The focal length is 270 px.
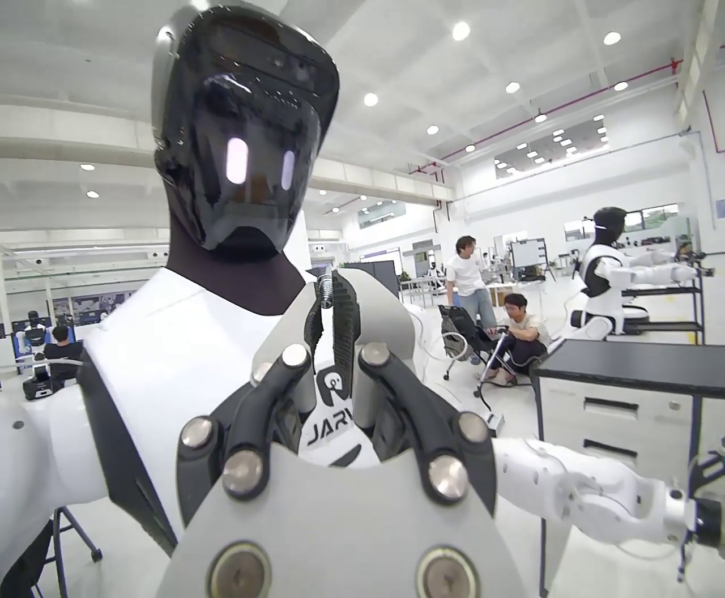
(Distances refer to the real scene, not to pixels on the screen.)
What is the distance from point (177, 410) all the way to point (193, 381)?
21mm

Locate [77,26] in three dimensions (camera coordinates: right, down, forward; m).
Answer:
(-2.983, -2.943, 2.644)

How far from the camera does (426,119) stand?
5.217m

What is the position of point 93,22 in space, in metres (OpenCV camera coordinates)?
(-2.800, -2.980, 2.666)

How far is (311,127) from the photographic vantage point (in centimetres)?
26.5

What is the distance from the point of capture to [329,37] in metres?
3.533

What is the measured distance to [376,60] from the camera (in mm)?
3887

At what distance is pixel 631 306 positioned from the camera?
2.641 m

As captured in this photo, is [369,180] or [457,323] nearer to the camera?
[457,323]

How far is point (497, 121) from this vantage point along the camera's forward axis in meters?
5.570

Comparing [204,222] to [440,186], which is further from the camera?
[440,186]

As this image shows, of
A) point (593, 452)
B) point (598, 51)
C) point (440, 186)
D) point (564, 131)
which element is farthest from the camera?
point (440, 186)

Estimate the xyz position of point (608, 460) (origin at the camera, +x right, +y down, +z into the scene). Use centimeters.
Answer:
(38.0, 24.7, 35.4)

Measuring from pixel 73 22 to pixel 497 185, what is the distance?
7.829m

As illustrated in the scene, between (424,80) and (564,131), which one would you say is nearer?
(424,80)

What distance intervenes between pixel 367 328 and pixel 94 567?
2106 mm

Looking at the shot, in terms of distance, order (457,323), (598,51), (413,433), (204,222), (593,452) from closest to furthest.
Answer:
(413,433) < (204,222) < (593,452) < (457,323) < (598,51)

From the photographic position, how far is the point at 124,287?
185.28 inches

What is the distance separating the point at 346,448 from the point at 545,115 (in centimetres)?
744.2

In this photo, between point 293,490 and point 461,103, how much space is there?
6428mm

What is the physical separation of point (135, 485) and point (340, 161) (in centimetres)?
646.1

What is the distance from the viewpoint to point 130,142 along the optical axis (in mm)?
3702

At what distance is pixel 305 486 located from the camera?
0.056m
